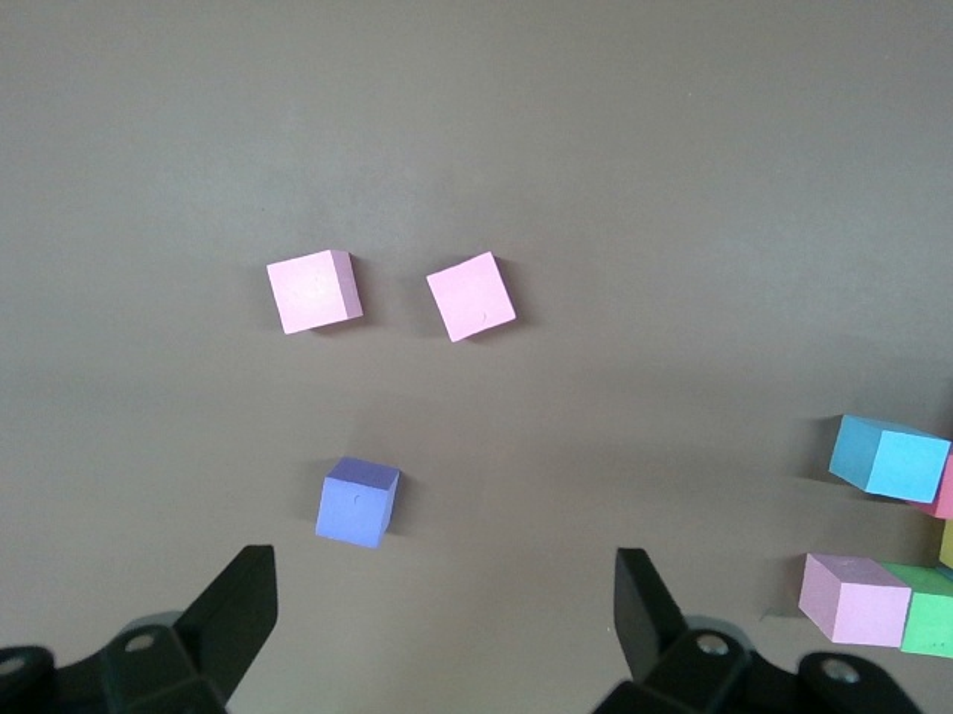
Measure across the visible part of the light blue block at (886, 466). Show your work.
True size ~ 6.3 cm
Edge pixels: (879, 494), (898, 425)
Size in the image = sqrt((898 - 879)**2 + (494 - 425)**2) = 72 px
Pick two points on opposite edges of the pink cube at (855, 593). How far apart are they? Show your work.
True size ~ 8.0 cm
Edge pixels: (852, 642), (858, 558)
Size in the image = sqrt((858 - 852)**2 + (642 - 558)**2) = 84 px
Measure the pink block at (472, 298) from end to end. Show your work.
True size ~ 6.1 cm
Edge pixels: (459, 264), (484, 329)
Size in the image = sqrt((484 - 459)**2 + (329 - 264)**2) = 70 px
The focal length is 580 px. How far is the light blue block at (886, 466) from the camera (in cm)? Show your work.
Depth = focal length * true size / size in the image = 580 * 6.3 / 72 = 50.8 cm
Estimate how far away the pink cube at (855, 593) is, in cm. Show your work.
Depth = focal length * true size / size in the image = 580 * 8.0 / 84 = 55.2 cm
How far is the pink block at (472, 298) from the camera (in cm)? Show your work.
Depth = focal length * true size / size in the image = 580 * 6.1 / 70 = 50.5 cm
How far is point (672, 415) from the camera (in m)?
0.57
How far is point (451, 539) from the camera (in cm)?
59.6
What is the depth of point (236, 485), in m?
0.60
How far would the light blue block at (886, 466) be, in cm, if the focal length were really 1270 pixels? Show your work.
Depth = focal length * true size / size in the image = 1270 * 6.3 / 72 = 111.1 cm
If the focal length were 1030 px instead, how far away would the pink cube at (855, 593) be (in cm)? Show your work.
Depth = focal length * true size / size in the image = 1030 * 8.0 / 84 = 98.1 cm
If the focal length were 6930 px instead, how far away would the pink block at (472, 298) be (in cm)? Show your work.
Depth = focal length * true size / size in the image = 6930 * 6.1 / 70 = 603.9 cm
